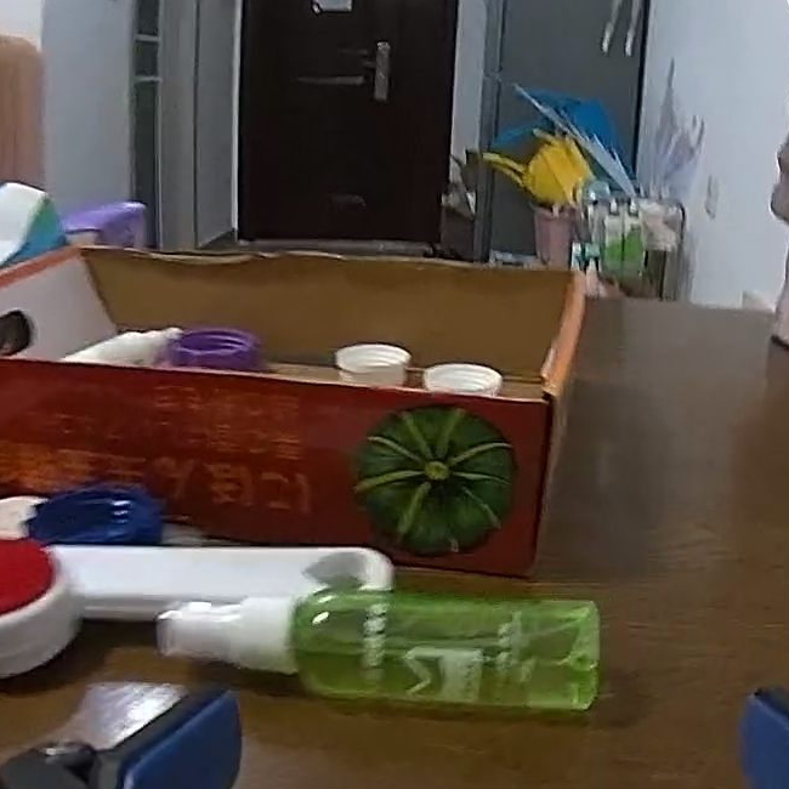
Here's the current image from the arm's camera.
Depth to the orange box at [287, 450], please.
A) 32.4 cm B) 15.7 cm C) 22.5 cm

A)

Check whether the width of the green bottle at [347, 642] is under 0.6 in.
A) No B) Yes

A)

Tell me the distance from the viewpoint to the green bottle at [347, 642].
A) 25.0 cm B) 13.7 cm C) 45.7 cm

A)

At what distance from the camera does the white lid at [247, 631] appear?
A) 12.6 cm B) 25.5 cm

B)

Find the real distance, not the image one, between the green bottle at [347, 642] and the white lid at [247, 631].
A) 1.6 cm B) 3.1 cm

B)

